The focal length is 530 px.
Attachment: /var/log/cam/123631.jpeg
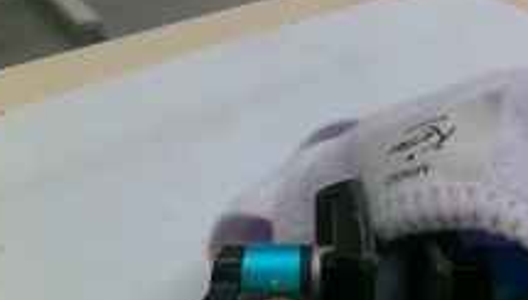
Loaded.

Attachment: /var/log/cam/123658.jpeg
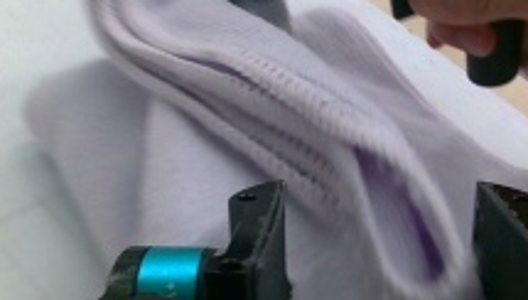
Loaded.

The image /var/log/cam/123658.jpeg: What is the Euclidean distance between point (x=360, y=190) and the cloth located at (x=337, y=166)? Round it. A straight line from point (x=360, y=190) to the cloth located at (x=337, y=166) would be 1 cm long.
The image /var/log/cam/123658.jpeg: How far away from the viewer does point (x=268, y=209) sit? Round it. Measured from the camera, point (x=268, y=209) is 9 cm away.
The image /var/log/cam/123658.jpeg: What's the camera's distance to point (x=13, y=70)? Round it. Relative to the camera, point (x=13, y=70) sits at a depth of 24 cm.
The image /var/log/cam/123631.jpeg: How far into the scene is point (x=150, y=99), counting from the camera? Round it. The range from the camera to point (x=150, y=99) is 31 cm.
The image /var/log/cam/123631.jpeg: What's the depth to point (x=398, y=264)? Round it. The camera's distance to point (x=398, y=264) comes out to 9 cm.
